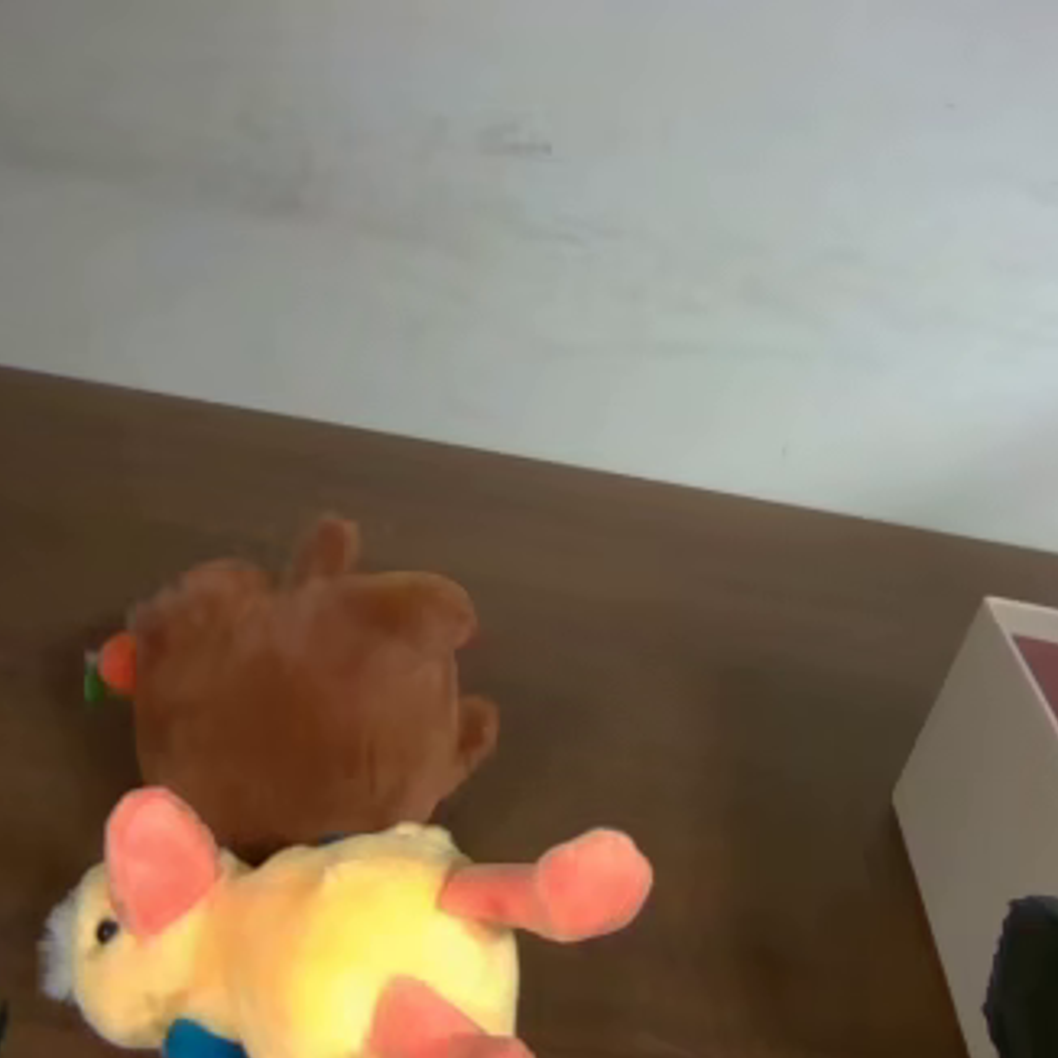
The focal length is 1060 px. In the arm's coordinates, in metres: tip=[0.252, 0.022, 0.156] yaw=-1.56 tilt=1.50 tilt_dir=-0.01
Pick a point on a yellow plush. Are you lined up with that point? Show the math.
Yellow plush: pixel (322, 971)
Spot straight below the gripper: below the image
Gap right in the image ≈ -0.018 m
Gap up in the image ≈ 0.084 m
Image right, in the arm's axes = (cos(yaw), sin(yaw)) = (cos(-1.56), sin(-1.56)) = (0.011, -1.000)
Image up, in the arm's axes = (-sin(yaw), cos(yaw)) = (1.000, 0.011)
Move = gap right × image right + gap up × image up = -0.018 × (0.011, -1.000) + 0.084 × (1.000, 0.011) = (0.084, 0.019) m
New position = tip + move = (0.252, 0.022) + (0.084, 0.019) = (0.336, 0.041) m
Length of the move = √(0.084² + 0.019²) = 0.086 m
Lined up (within 0.02 m)? 0.086 ≥ 0.02, so no
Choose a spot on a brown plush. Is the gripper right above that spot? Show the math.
Brown plush: pixel (290, 683)
Spot straight below the gripper: below the image
Gap right in the image ≈ -0.041 m
Gap up in the image ≈ 0.173 m
Image right, in the arm's axes = (cos(yaw), sin(yaw)) = (cos(-1.56), sin(-1.56)) = (0.011, -1.000)
Image up, in the arm's axes = (-sin(yaw), cos(yaw)) = (1.000, 0.011)
Move = gap right × image right + gap up × image up = -0.041 × (0.011, -1.000) + 0.173 × (1.000, 0.011) = (0.173, 0.043) m
New position = tip + move = (0.252, 0.022) + (0.173, 0.043) = (0.425, 0.065) m
Length of the move = √(0.173² + 0.043²) = 0.178 m
Lined up (within 0.02 m)? 0.178 ≥ 0.02, so no
